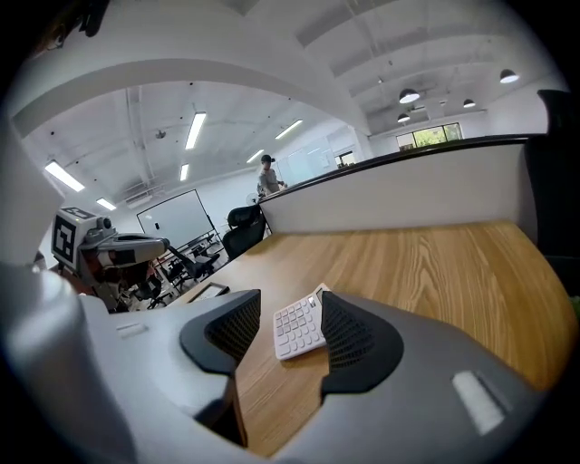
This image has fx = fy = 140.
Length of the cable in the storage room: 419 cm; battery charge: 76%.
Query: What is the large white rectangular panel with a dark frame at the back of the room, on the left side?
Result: A whiteboard.
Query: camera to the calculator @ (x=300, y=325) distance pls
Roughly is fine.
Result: 9 inches
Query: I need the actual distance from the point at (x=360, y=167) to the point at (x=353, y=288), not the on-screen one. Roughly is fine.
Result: 17 inches
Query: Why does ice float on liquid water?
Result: Ice floats because water expands as it freezes, making ice less dense than liquid water.
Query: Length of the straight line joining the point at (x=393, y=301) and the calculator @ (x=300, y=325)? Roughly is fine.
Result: 8 inches
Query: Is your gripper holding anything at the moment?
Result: It doesn't look like it; the fingers are open, with a calculator on the desk between them.
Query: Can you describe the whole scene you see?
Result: You are looking over a wooden desk in a bright, white-walled office with ceiling lights. Your gripper's dark fingers are in front, with a small light-coloured device with keys on the desk between them. Further back there are a desk divider, dark office chairs, another robotic-looking device on the left and a person wearing a cap.
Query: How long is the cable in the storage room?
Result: The cable in the storage room is 419 cm long.
